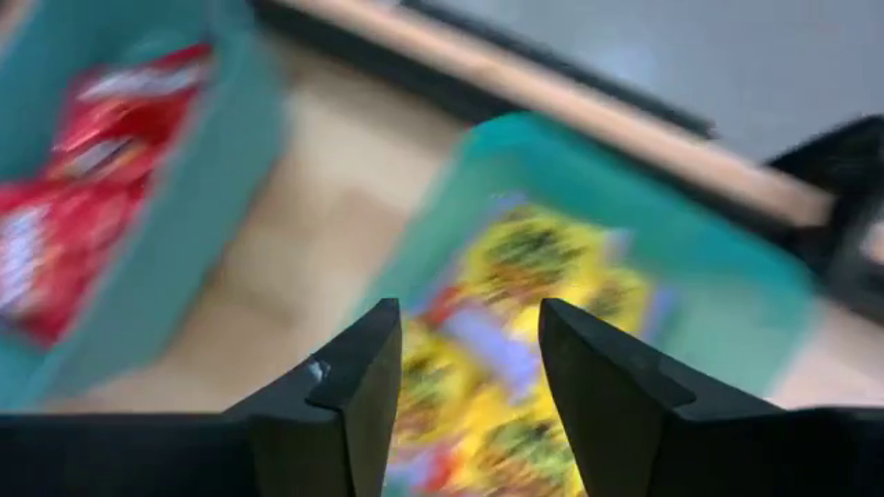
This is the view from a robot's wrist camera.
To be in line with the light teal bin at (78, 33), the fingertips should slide 203 millimetres to the left.
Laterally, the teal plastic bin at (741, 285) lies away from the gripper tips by 96 millimetres to the right.
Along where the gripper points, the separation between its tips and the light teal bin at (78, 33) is 163 millimetres.
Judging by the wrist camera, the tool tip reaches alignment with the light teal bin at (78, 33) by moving up.
